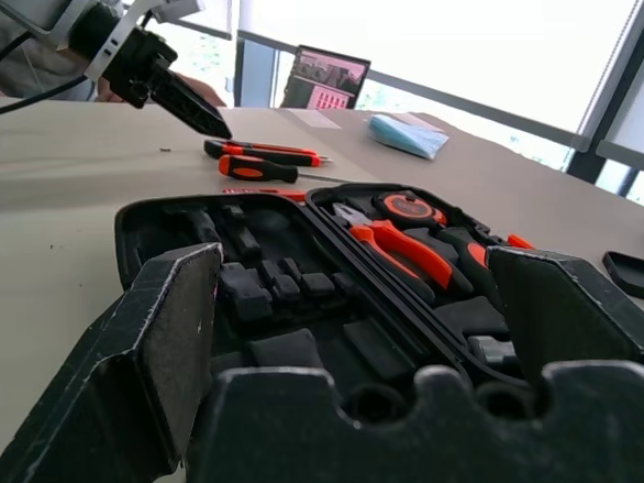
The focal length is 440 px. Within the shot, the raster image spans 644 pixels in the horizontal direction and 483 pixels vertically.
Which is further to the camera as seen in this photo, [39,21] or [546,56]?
[546,56]

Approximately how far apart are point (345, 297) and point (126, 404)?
8.62 inches

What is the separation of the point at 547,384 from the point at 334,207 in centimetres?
34.5

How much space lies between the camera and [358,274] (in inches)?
11.34

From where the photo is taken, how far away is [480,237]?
1.223 ft

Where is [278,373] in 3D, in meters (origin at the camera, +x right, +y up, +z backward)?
(-0.005, -0.015, -0.051)

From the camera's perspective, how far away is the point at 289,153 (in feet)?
1.75

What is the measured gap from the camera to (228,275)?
26.6 centimetres

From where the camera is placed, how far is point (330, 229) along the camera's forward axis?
33.8 centimetres

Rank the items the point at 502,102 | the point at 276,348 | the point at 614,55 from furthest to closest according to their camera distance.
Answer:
the point at 502,102
the point at 614,55
the point at 276,348

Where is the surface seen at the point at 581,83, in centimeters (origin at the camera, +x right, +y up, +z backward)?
(55.9, 34.1, -92.1)

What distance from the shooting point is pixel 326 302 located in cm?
27.0

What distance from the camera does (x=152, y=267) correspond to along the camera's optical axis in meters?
0.08

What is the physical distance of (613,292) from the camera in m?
0.07

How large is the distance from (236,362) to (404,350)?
94 millimetres

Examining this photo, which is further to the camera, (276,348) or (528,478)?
(276,348)

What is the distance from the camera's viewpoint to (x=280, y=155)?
1.729ft

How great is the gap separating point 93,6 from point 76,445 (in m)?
0.37

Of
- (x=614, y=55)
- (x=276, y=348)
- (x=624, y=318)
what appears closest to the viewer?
(x=624, y=318)

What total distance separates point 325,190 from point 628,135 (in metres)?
0.80

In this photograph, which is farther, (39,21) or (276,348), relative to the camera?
(39,21)

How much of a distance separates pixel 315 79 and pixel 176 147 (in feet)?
2.61

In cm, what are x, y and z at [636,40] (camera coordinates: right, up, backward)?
(60.3, 38.4, -81.9)
